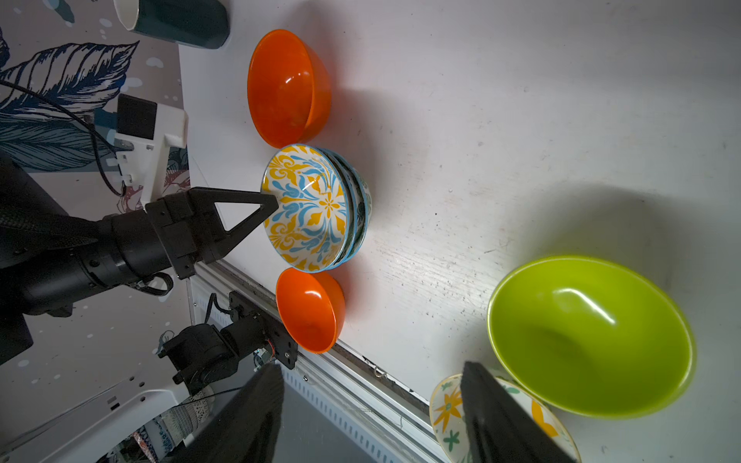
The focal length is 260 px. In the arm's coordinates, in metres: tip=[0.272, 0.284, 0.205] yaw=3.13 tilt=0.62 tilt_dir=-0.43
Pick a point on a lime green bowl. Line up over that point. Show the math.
Lime green bowl: at (590, 335)
Spot straight below the gripper: (480, 246)
Error right in the picture: about 0.090 m
Error up in the picture: about -0.052 m
Picture right, in the arm's axes = (cos(yaw), sin(yaw)) = (cos(3.13), sin(3.13)) = (-1.000, 0.012)
Picture up, in the arm's axes = (-sin(yaw), cos(yaw)) = (-0.012, -1.000)
Move = error right * picture right + error up * picture up = 0.090 * (-1.000, 0.012) + (-0.052) * (-0.012, -1.000) = (-0.089, 0.053) m
Target = tip + move = (0.272, 0.284) + (-0.089, 0.053) = (0.183, 0.337) m
Distance to move = sqrt((-0.089)^2 + 0.053^2) = 0.104 m
Lined up to begin with (within 0.02 m)? 0.104 >= 0.02, so no
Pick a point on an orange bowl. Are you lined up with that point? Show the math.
Orange bowl: at (310, 298)
Spot straight below the gripper: (480, 246)
Error right in the picture: about -0.221 m
Error up in the picture: about -0.105 m
Picture right, in the arm's axes = (cos(yaw), sin(yaw)) = (cos(3.13), sin(3.13)) = (-1.000, 0.012)
Picture up, in the arm's axes = (-sin(yaw), cos(yaw)) = (-0.012, -1.000)
Move = error right * picture right + error up * picture up = -0.221 * (-1.000, 0.012) + (-0.105) * (-0.012, -1.000) = (0.222, 0.102) m
Target = tip + move = (0.272, 0.284) + (0.222, 0.102) = (0.494, 0.386) m
Distance to move = sqrt(0.222^2 + 0.102^2) = 0.244 m
Lined up (within 0.02 m)? 0.244 >= 0.02, so no
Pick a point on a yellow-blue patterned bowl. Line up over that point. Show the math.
Yellow-blue patterned bowl: at (307, 225)
Spot straight below the gripper: (480, 246)
Error right in the picture: about -0.174 m
Error up in the picture: about 0.008 m
Picture right, in the arm's axes = (cos(yaw), sin(yaw)) = (cos(3.13), sin(3.13)) = (-1.000, 0.012)
Picture up, in the arm's axes = (-sin(yaw), cos(yaw)) = (-0.012, -1.000)
Move = error right * picture right + error up * picture up = -0.174 * (-1.000, 0.012) + 0.008 * (-0.012, -1.000) = (0.174, -0.010) m
Target = tip + move = (0.272, 0.284) + (0.174, -0.010) = (0.446, 0.274) m
Distance to move = sqrt(0.174^2 + (-0.010)^2) = 0.174 m
Lined up to begin with (within 0.02 m)? 0.174 >= 0.02, so no
